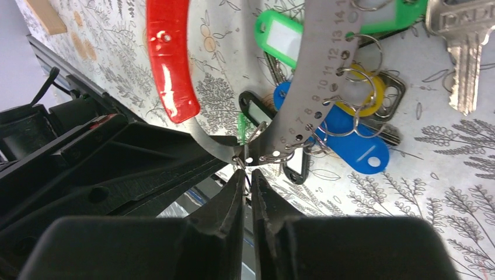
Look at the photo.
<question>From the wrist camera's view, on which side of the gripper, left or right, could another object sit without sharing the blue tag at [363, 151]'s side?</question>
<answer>left</answer>
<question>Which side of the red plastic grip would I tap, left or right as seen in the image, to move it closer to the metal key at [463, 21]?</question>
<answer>left</answer>
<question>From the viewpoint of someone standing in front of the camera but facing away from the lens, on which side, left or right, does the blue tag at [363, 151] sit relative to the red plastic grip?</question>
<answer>right</answer>
